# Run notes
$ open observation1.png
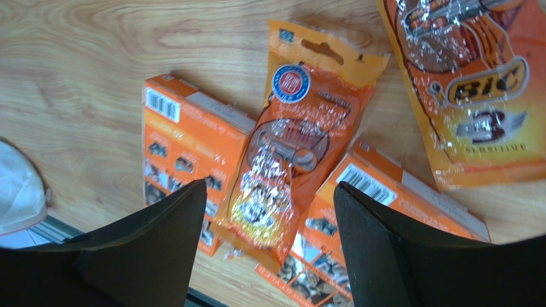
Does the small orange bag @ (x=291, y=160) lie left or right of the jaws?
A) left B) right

B

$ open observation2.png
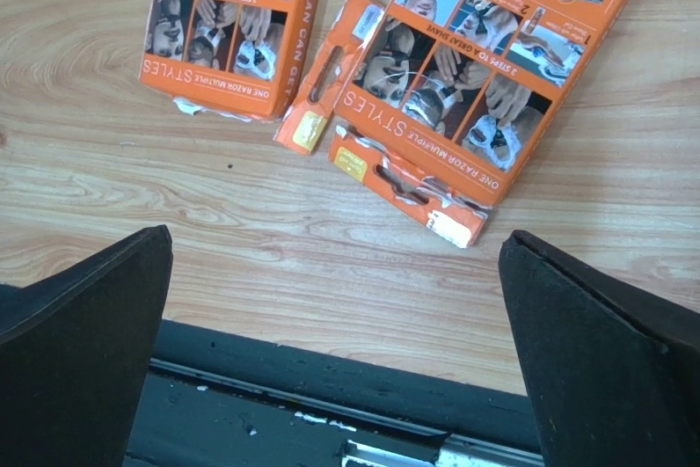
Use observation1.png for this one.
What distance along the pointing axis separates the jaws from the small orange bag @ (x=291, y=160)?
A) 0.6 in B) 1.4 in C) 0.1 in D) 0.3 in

B

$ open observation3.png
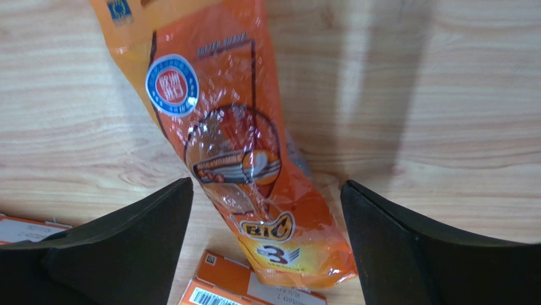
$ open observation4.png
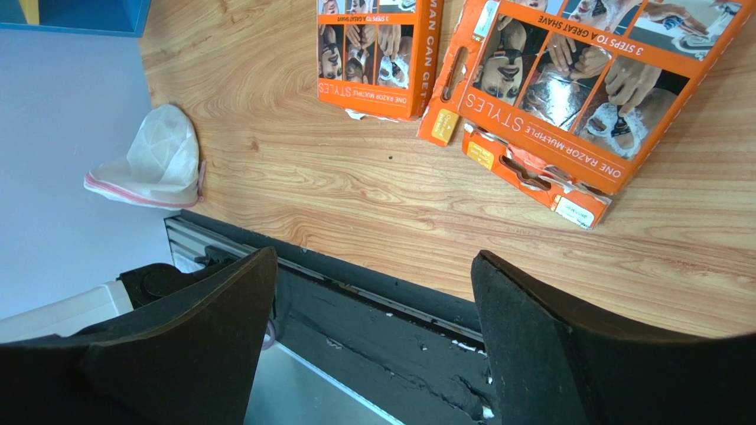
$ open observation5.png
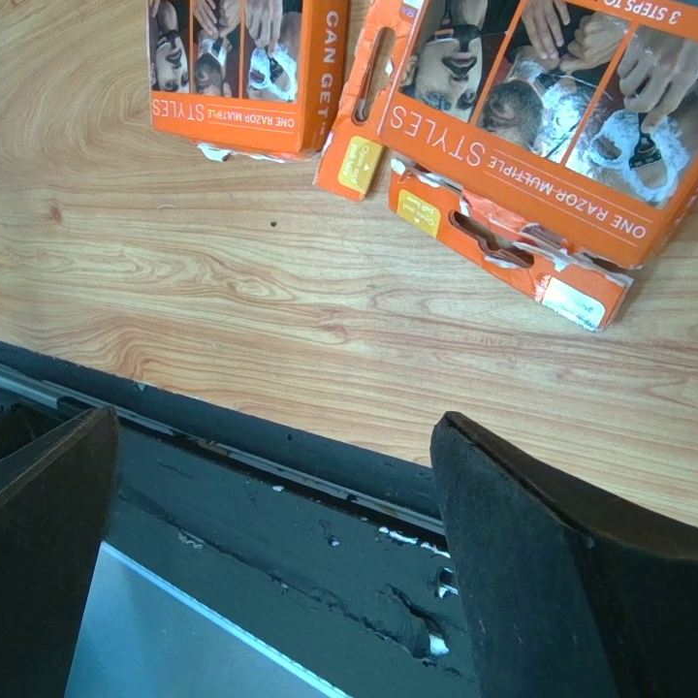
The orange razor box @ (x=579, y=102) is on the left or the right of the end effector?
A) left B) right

B

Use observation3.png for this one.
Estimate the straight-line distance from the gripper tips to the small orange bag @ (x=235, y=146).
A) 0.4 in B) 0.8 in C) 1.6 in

C

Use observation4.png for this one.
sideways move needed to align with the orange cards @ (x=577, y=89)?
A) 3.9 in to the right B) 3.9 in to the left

A

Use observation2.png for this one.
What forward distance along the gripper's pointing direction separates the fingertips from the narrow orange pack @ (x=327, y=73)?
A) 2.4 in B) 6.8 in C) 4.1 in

B

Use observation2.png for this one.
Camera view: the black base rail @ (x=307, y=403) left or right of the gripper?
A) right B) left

B

